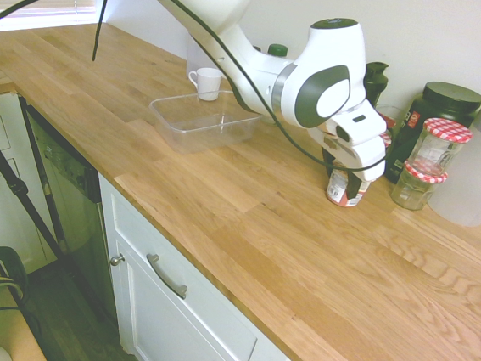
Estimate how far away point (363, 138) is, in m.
0.521
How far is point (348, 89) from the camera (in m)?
0.480
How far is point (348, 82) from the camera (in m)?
0.474
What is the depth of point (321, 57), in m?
0.467
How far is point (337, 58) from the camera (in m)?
0.473
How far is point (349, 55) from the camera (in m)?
0.483
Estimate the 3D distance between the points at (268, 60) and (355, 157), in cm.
22.0
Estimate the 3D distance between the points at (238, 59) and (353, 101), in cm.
19.8
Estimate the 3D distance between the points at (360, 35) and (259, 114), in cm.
18.5
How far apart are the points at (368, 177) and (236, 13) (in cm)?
36.0
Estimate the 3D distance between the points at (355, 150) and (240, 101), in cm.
20.5
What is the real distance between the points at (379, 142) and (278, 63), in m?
0.206
